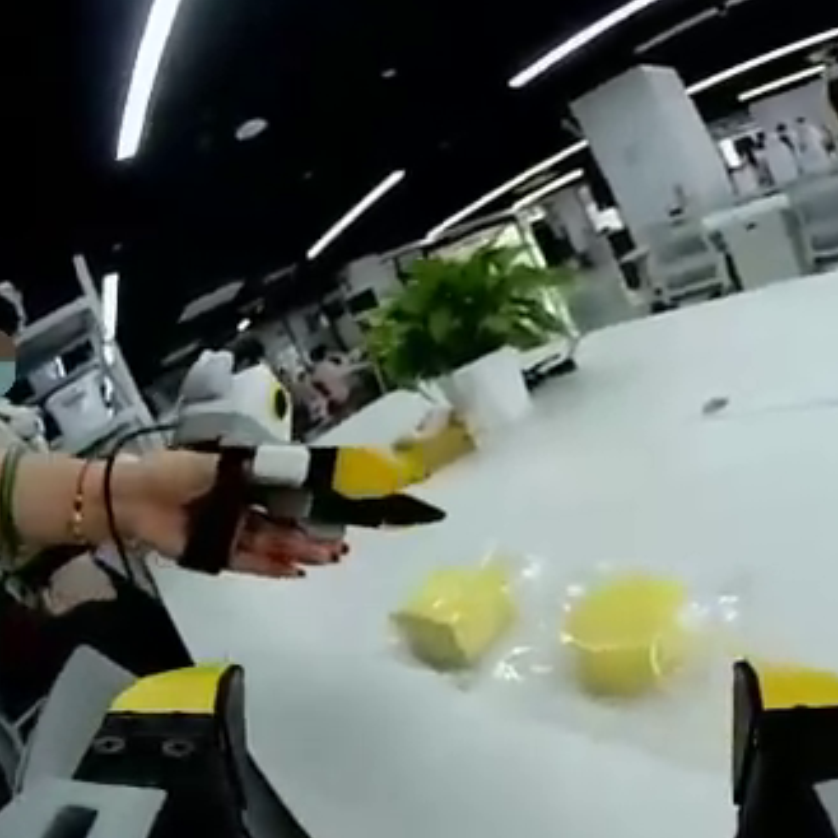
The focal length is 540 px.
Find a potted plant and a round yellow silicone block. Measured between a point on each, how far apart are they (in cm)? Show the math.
Potted plant: pixel (459, 322), depth: about 86.5 cm
Round yellow silicone block: pixel (622, 627), depth: about 29.8 cm
Offset across the image: about 32.2 cm
Depth offset = 86.5 - 29.8 = 56.7 cm
Distance = sqrt(offset across the image^2 + depth offset^2) = sqrt(32.2^2 + 56.7^2) = 65.2 cm
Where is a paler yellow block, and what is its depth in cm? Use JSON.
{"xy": [459, 610], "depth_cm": 39.2}
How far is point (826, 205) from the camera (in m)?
2.45
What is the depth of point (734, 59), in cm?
459.6
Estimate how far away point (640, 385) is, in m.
0.82
